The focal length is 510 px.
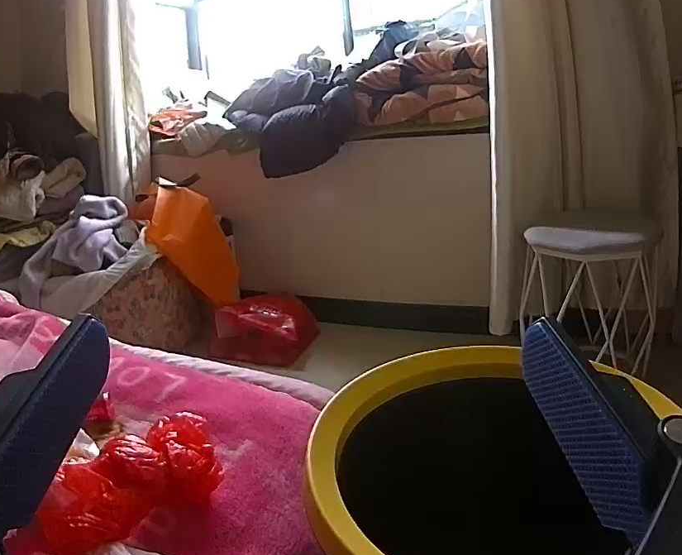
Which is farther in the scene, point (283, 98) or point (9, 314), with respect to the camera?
point (283, 98)

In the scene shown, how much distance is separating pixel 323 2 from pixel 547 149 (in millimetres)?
1514

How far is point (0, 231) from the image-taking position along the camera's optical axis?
159.1 cm

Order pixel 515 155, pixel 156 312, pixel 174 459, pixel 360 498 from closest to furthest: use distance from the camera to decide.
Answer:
1. pixel 174 459
2. pixel 360 498
3. pixel 515 155
4. pixel 156 312

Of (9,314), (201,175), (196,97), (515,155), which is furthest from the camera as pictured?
(196,97)

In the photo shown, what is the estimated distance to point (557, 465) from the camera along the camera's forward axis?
398 mm

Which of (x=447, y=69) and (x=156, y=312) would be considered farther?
(x=156, y=312)

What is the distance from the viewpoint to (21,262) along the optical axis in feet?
5.195

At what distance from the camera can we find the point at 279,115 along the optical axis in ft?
5.395

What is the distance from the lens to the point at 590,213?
1.201 metres

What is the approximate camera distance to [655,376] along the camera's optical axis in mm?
1172

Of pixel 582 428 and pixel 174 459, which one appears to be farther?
pixel 174 459

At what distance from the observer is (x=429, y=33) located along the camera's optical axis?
1512 millimetres

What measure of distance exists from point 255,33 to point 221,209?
1108 millimetres

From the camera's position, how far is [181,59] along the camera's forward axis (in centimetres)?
240.8

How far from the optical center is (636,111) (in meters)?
1.135

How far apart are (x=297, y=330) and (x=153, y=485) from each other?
4.572 feet

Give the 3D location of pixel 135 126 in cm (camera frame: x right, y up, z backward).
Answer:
(-84.8, 60.1, -190.3)

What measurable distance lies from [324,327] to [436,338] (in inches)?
16.31

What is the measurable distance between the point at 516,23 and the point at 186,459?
1229 millimetres

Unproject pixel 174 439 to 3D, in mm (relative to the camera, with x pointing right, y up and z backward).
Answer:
(-111, -115, -326)

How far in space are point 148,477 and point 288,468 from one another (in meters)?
0.121

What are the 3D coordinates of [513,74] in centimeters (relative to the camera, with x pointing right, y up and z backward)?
(44.1, 49.1, -114.7)
